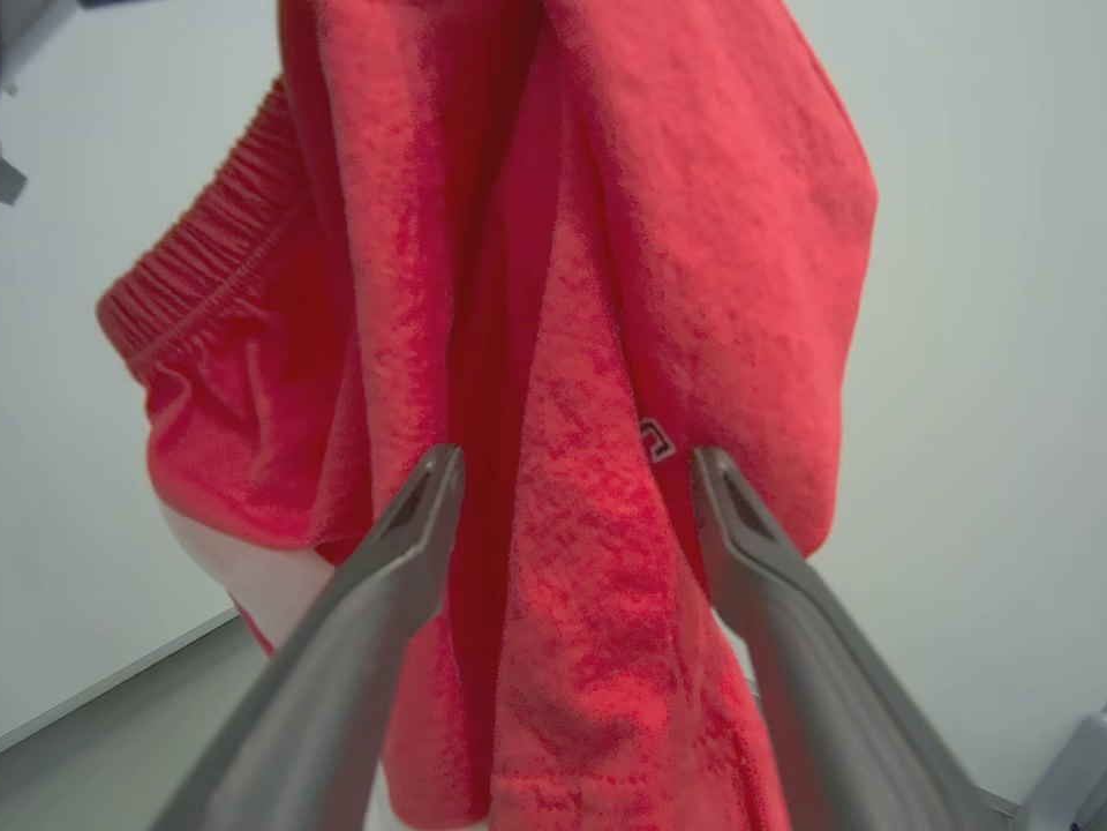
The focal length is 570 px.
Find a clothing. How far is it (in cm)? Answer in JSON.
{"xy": [512, 252], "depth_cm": 11.6}
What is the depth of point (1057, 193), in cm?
46.1
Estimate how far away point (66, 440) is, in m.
0.494
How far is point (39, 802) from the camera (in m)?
0.533
